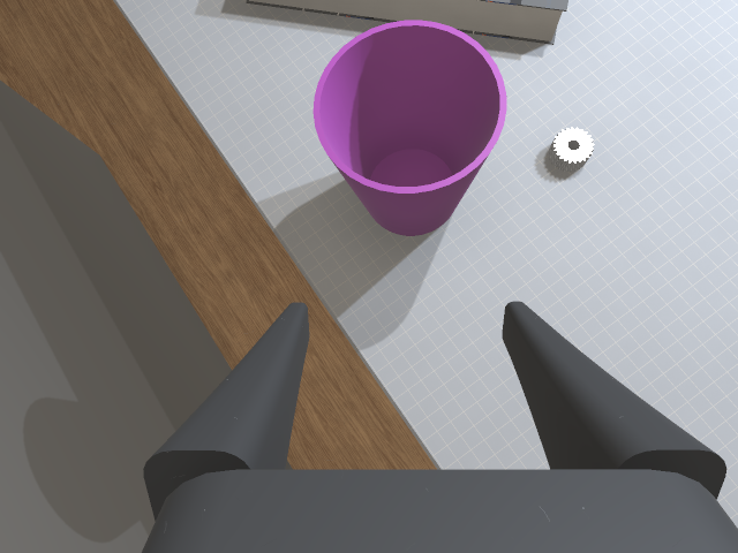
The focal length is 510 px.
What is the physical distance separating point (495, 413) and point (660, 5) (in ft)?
0.967

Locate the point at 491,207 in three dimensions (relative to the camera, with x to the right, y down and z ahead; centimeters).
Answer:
(7.8, -4.4, 32.7)

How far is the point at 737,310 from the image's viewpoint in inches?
11.76

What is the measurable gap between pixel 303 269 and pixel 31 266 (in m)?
0.528

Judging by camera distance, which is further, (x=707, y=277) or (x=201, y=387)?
(x=201, y=387)

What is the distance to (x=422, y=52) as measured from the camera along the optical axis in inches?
10.15

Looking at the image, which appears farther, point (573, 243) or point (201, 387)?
point (201, 387)

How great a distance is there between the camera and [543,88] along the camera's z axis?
0.342 metres

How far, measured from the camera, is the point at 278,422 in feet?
0.375

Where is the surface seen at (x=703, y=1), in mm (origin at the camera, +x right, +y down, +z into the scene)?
(225, -185, 345)

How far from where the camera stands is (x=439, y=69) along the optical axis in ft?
0.869

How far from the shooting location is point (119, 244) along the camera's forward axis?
1.036 metres

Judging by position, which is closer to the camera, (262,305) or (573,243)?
(573,243)

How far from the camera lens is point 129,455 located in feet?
1.971

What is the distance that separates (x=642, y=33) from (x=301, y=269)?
276mm

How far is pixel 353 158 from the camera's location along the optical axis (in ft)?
0.973

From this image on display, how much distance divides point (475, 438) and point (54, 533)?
0.372m

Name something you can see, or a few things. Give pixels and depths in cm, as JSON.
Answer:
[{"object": "cup", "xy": [409, 120], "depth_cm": 30.9}, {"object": "gear", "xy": [571, 150], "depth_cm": 31.7}]
